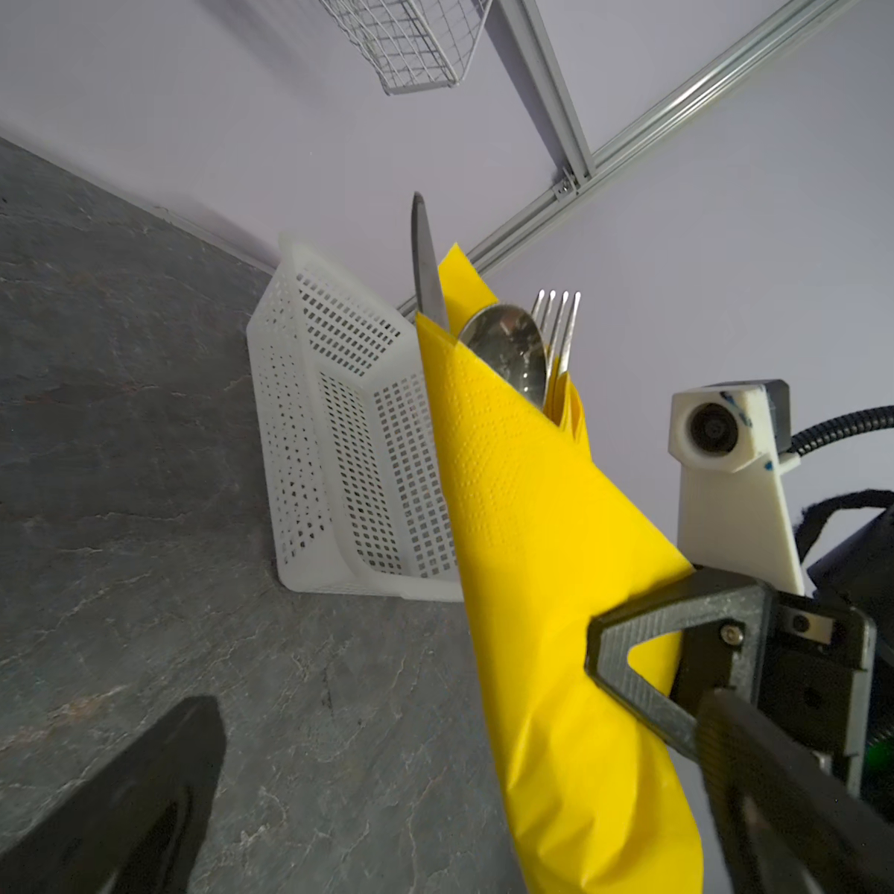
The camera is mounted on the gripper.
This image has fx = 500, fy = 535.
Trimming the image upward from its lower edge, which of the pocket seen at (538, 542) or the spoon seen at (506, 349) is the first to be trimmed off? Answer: the pocket
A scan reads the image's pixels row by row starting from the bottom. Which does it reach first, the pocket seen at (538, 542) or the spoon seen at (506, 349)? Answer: the pocket
